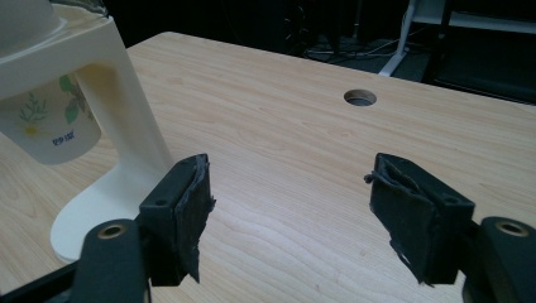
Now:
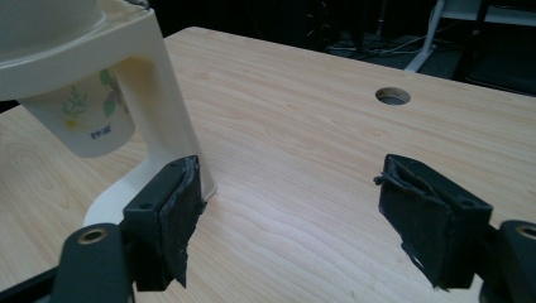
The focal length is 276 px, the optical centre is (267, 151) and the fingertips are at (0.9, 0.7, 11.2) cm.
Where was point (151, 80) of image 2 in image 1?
[114, 86]
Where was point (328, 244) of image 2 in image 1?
[295, 241]
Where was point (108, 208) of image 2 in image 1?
[77, 216]
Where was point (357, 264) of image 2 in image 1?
[322, 259]
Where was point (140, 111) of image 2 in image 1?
[106, 117]
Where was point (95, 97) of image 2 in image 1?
[56, 103]
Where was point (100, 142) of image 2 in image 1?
[63, 148]
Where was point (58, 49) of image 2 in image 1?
[12, 57]
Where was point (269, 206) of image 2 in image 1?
[240, 207]
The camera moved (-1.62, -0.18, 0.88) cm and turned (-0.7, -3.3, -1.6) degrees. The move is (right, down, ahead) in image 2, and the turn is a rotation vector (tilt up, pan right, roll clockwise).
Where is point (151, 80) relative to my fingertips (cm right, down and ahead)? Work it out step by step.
Same point in image 1: (114, 86)
Lens distortion: small
Without the rotation = (114, 86) rotated by (0.7, 3.3, 1.6) degrees = (136, 80)
Parallax in x = 136 − 151 = -15 px
Pixels from centre = 136 − 267 = -131 px
Depth = (focal length × move right − pixels from centre × move ahead) / parallax = (276 × (-1.62) − (-131) × 0.88) / (-15) = (-447.12 − (-115.28)) / (-15) = -331.84 / (-15) = 22.1 cm
Right of the camera = (x − centre x) × depth / focal length = (151 − 267) × 22.1 / 276 = -9.3 cm
Down from the camera = (y − centre y) × depth / focal length = (80 − 151) × 22.1 / 276 = -5.7 cm
Offset = (right, down, depth) − fingertips = (-9.3, -5.7, 22.1) − (0.9, 0.7, 11.2) = (-10.2, -6.4, 10.9) cm
Is that point where the fingertips would close? no
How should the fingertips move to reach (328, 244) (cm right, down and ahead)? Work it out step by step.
Same point in image 1: (295, 241)
Lens distortion: small
Without the rotation = (295, 241) rotated by (0.7, 3.3, 1.6) degrees = (309, 239)
Parallax in x = 309 − 328 = -19 px
Pixels from centre = 309 − 267 = 42 px
Depth = (focal length × move right − pixels from centre × move ahead) / parallax = (276 × (-1.62) − 42 × 0.88) / (-19) = (-447.12 − 36.96) / (-19) = -484.08 / (-19) = 25.5 cm
Right of the camera = (x − centre x) × depth / focal length = (328 − 267) × 25.5 / 276 = 5.6 cm
Down from the camera = (y − centre y) × depth / focal length = (244 − 151) × 25.5 / 276 = 8.6 cm
Offset = (right, down, depth) − fingertips = (5.6, 8.6, 25.5) − (0.9, 0.7, 11.2) = (4.7, 7.9, 14.3) cm
Is that point where the fingertips would close? no
